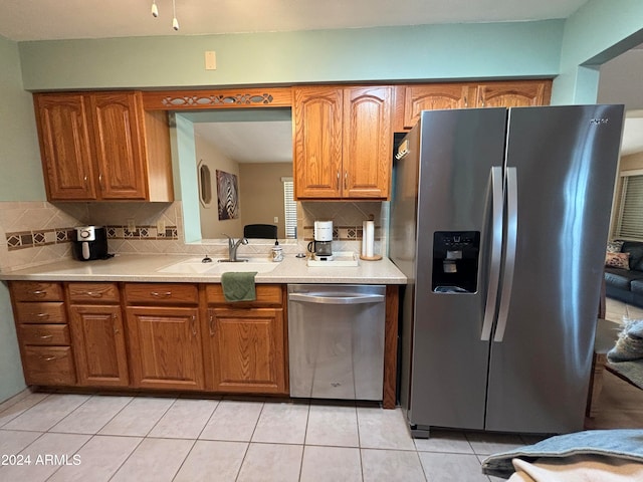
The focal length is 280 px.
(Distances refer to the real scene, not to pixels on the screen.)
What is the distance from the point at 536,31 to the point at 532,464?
234cm

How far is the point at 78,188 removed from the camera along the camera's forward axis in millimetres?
2145

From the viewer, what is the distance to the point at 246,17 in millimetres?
1748

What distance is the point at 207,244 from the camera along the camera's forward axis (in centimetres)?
247

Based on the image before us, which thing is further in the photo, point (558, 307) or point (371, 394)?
point (371, 394)

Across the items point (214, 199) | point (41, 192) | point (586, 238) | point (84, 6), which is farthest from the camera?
point (214, 199)

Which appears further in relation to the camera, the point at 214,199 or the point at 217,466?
the point at 214,199

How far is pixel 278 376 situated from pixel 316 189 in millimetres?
1305

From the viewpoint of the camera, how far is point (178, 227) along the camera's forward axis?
2.47m

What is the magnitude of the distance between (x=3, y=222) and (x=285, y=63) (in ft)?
7.24

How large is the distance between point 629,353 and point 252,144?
284 centimetres

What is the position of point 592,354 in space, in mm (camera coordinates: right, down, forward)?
(1419, 598, 1479)

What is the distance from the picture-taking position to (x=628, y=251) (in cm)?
455

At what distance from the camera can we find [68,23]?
1.80 meters

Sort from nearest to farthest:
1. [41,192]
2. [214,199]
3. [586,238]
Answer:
[586,238], [41,192], [214,199]

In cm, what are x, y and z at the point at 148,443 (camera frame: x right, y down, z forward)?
(-100, 116, 162)

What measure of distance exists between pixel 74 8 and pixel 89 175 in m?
1.03

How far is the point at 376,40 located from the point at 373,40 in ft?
0.06

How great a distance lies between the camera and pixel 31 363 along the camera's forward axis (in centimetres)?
198

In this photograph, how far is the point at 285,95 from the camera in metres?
1.99

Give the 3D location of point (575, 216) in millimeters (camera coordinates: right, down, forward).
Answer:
(1240, -120, 1380)

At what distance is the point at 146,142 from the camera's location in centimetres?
210

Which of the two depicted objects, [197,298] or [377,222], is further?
[377,222]
